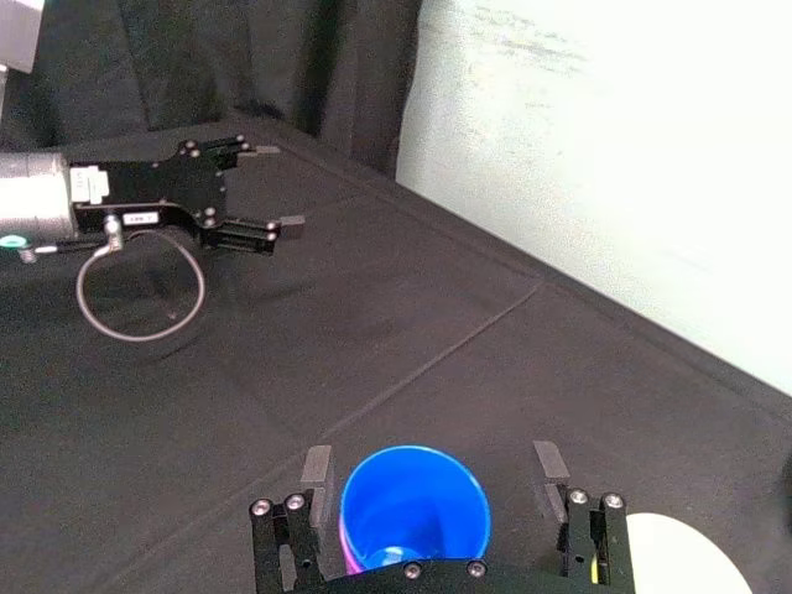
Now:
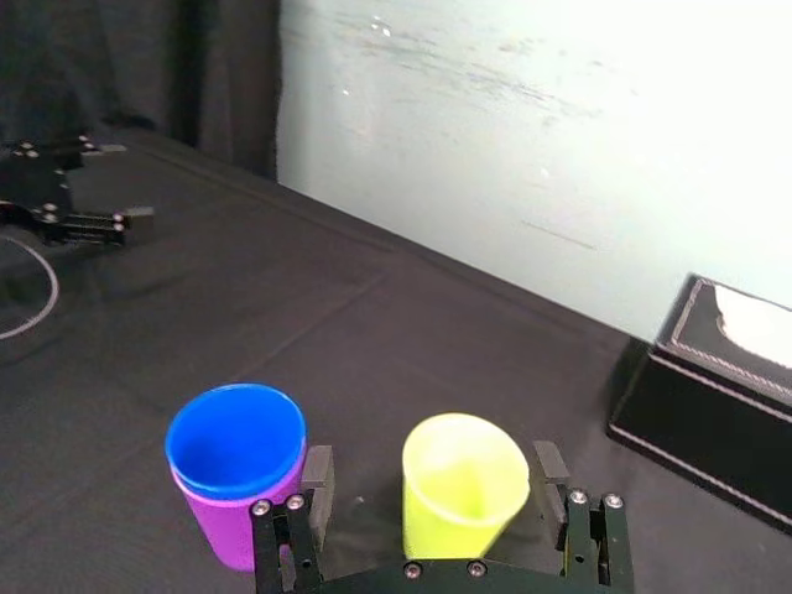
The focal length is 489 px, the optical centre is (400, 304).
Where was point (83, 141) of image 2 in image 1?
[239, 141]
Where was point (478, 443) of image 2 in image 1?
[677, 550]
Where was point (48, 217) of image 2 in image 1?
[208, 222]
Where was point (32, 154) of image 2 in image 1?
[194, 153]
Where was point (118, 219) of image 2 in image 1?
[271, 228]
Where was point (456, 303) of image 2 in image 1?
[600, 343]
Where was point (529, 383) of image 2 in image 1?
[691, 452]
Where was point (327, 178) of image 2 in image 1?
[442, 179]
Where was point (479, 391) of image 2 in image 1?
[634, 456]
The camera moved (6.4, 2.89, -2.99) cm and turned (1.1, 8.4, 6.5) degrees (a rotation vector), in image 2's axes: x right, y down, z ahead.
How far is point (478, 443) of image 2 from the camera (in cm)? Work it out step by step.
Match in image 1: (677, 550)
Lens distortion: small
Without the rotation = (677, 550) rotated by (-1.1, -8.4, -6.5) degrees = (615, 517)
Parallax in x = 615 − 478 = 137 px
Pixels from centre = 615 − 400 = 215 px
Depth = (focal length × move right − pixels from centre × move ahead) ÷ parallax = (489 × 6.4 − 215 × (-2.99)) ÷ 137 = (3129.6 − (-642.85)) ÷ 137 = 3772.45 ÷ 137 = 27.5 cm
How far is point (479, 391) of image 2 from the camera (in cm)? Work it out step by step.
Match in image 1: (634, 456)
Lens distortion: small
Without the rotation = (634, 456) rotated by (-1.1, -8.4, -6.5) degrees = (567, 435)
Parallax in x = 567 − 479 = 88 px
Pixels from centre = 567 − 400 = 167 px
Depth = (focal length × move right − pixels from centre × move ahead) ÷ parallax = (489 × 6.4 − 167 × (-2.99)) ÷ 88 = (3129.6 − (-499.33)) ÷ 88 = 3628.93 ÷ 88 = 41.2 cm
